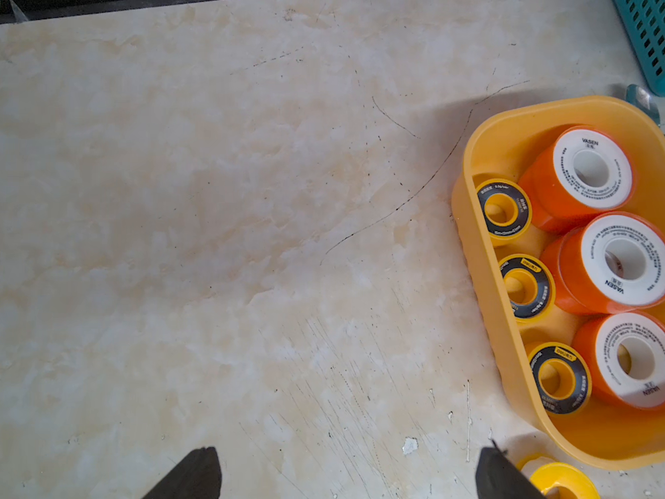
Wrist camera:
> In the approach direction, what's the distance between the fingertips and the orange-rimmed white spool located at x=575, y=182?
20.0 cm
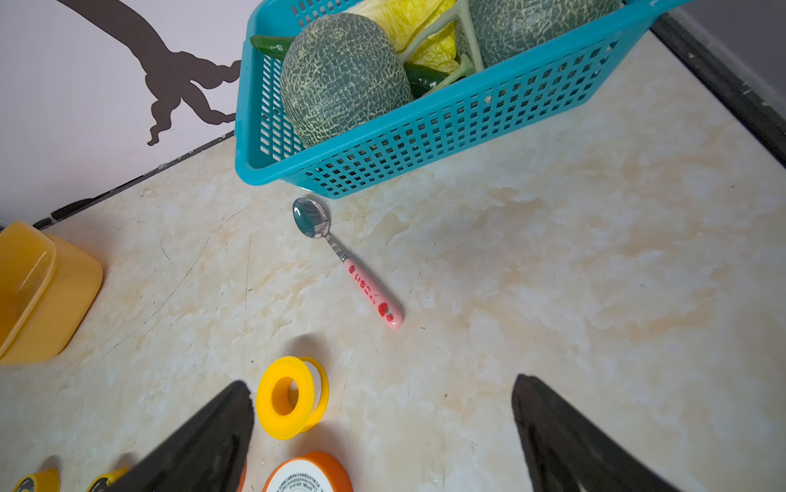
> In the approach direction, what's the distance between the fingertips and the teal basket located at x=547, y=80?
17.3 cm
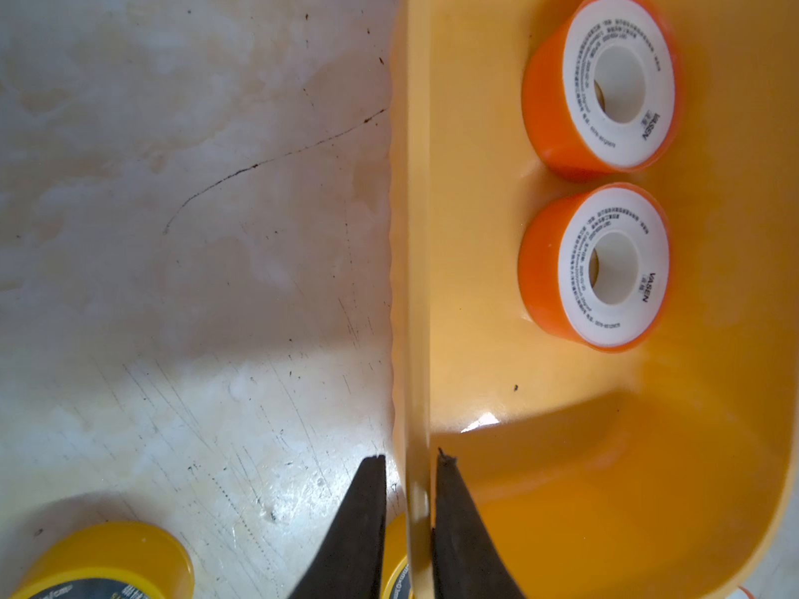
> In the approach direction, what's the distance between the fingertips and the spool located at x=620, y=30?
11.3 cm
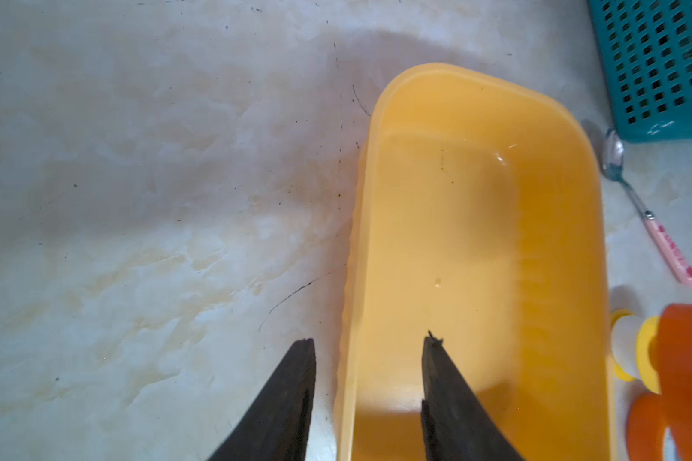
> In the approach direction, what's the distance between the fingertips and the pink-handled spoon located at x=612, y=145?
21.4 cm
